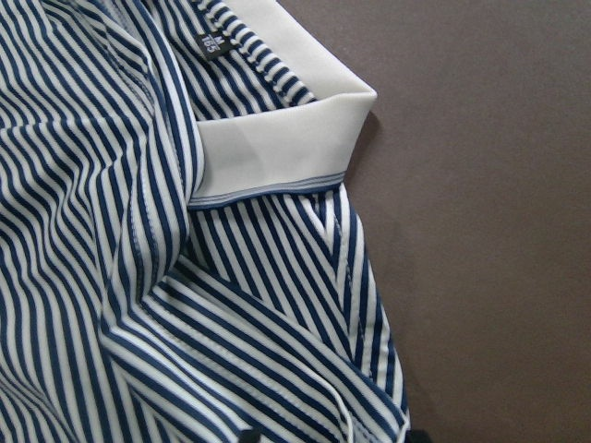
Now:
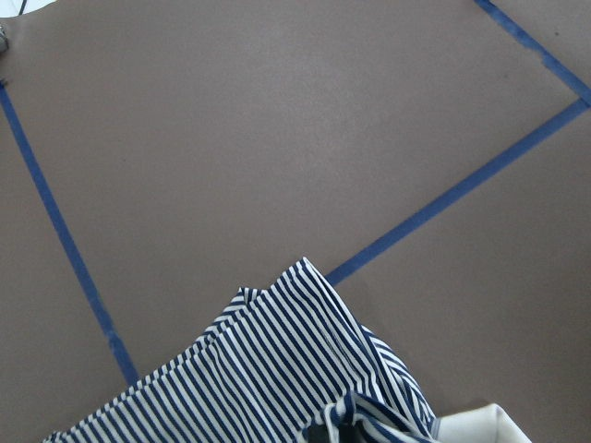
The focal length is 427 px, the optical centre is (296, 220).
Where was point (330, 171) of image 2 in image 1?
out of view
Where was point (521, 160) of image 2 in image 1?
out of view
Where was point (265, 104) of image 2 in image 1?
out of view
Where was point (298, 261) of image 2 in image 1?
out of view
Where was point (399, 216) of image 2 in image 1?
out of view
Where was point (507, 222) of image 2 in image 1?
out of view
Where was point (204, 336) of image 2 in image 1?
out of view
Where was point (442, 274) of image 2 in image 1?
out of view
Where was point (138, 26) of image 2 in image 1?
out of view
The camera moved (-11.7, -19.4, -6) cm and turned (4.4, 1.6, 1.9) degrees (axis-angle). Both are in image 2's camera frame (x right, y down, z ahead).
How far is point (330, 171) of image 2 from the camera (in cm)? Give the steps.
Match in image 1: out of view, so can't triangulate
Depth by eye ≈ 33.3 cm
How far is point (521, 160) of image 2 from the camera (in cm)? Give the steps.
Match in image 1: out of view, so can't triangulate
Depth by eye ≈ 31.0 cm
